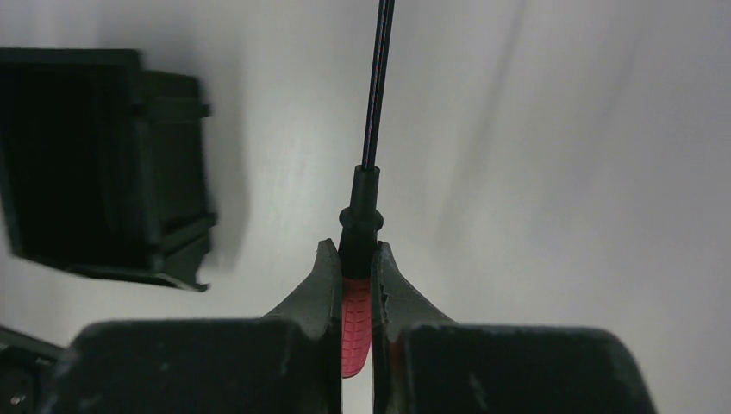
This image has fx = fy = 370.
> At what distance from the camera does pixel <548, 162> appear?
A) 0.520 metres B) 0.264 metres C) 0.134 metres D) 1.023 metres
B)
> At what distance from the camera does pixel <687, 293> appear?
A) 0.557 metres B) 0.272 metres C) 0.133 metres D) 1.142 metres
B)
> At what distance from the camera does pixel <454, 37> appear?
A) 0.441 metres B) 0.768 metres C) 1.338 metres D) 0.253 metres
D)
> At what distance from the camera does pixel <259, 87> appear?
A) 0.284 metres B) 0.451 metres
A)
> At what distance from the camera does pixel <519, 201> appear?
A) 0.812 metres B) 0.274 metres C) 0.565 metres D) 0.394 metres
B)
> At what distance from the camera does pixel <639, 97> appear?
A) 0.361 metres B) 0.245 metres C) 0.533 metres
B)
